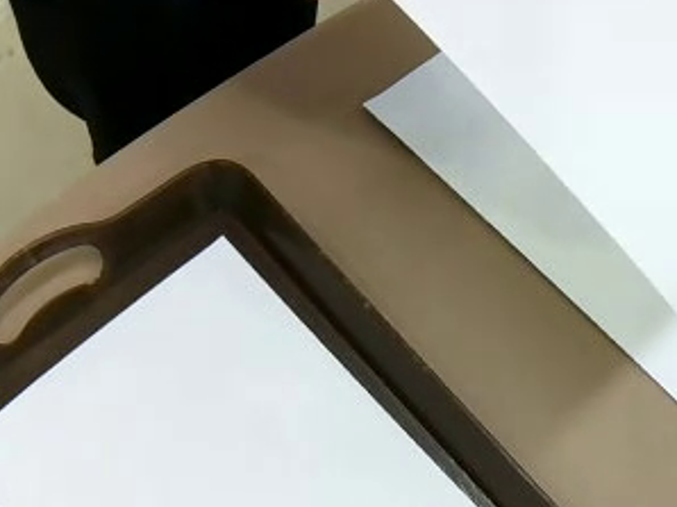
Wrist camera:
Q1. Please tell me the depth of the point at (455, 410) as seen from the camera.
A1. 44.4 cm

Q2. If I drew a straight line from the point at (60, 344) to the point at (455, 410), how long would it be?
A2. 23.5 cm

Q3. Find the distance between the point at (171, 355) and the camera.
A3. 47.1 cm

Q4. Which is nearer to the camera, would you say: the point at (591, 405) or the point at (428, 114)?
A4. The point at (591, 405)

